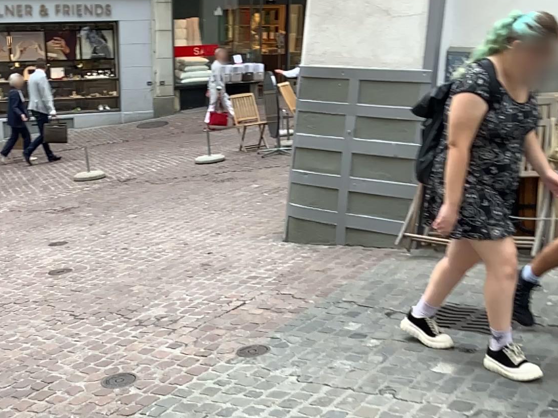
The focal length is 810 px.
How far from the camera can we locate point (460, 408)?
133 inches

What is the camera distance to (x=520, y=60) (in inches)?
131

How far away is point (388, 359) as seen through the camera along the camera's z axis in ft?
13.1

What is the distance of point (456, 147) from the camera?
3421 millimetres

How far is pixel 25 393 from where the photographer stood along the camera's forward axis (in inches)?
153

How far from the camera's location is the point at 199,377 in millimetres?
3911

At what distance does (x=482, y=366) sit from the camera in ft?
12.6

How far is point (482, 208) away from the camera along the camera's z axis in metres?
3.44

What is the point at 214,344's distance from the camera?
438 cm
